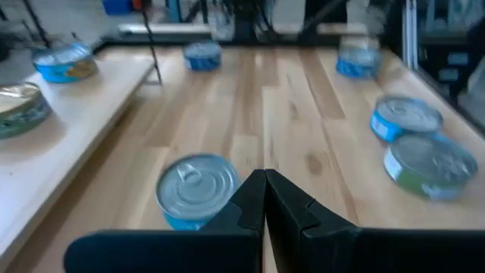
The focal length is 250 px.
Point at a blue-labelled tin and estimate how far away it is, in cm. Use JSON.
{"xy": [198, 185], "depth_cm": 25.3}
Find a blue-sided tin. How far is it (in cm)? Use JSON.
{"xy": [64, 64], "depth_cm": 38.5}
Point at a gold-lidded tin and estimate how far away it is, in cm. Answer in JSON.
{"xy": [26, 110], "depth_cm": 30.3}
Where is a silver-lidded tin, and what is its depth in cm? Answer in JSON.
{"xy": [432, 167], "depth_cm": 26.8}
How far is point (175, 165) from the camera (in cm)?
27.3
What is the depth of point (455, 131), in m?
0.357
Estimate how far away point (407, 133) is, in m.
0.313
